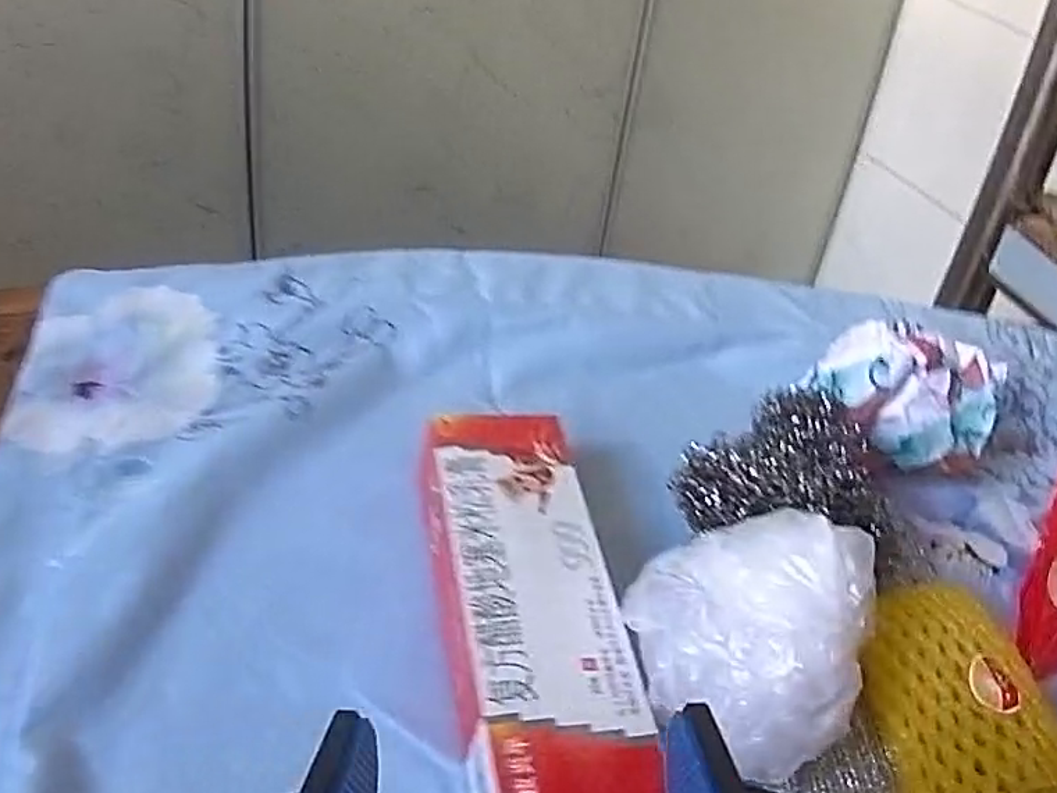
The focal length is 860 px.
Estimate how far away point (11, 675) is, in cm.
19.6
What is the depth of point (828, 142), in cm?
97.3
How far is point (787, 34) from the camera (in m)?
0.83
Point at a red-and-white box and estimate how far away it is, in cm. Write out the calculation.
Position in the image: (541, 658)
Edge pixels: (450, 658), (624, 625)
Span in pixels = √((624 - 450)² + (658 - 625)²) = 177 px
Actual span ≈ 4.3 cm
Distance = focal length × actual span / span in pixels = 860 × 4.3 / 177 = 20.9 cm
